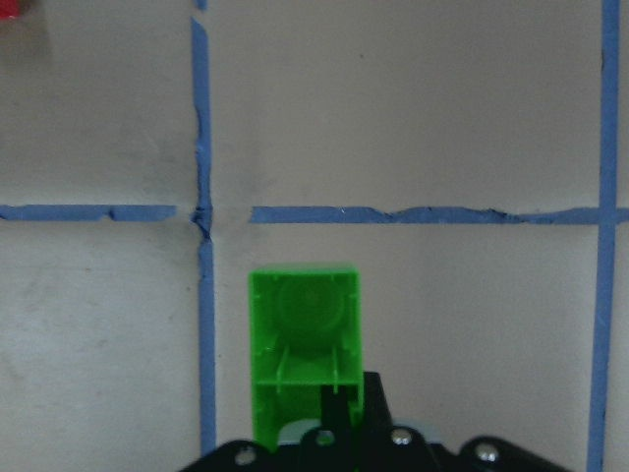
the spot at (315, 80)–the spot at (117, 388) distance (inches)	9.0
point-to-point distance the spot at (504, 363)–the spot at (129, 390) (inches)	9.3
the spot at (389, 347) distance from the spot at (89, 292) (inches)	7.5
the spot at (117, 388) depth value (inches)	11.4
distance from camera to the spot at (504, 363) (inches)	11.0
the spot at (173, 111) distance from viewpoint (inches)	10.9
depth of the spot at (129, 390) (inches)	11.4
depth reading for the spot at (389, 347) (inches)	11.1
